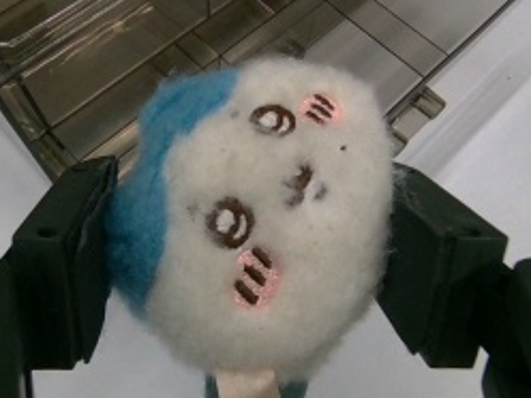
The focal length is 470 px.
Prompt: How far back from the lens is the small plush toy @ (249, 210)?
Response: 6.9 cm

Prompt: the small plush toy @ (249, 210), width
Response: 4.7 cm

